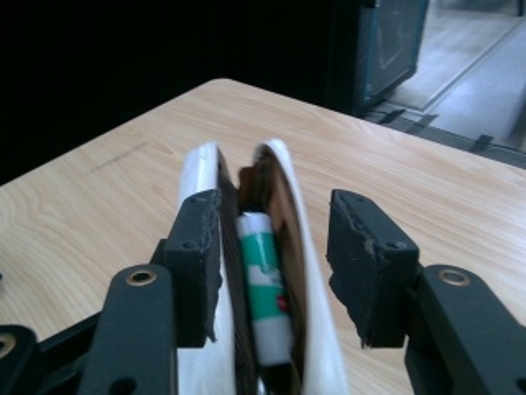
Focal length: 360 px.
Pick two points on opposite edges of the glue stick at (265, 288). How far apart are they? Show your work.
Actual size ≈ 1.8 cm
Opposite edges: (246, 292), (283, 285)
Apparent size = sqrt((283 - 246)^2 + (292 - 285)^2) = 38 px
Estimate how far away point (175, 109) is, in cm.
53.6
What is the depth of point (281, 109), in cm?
49.6
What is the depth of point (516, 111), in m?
1.354
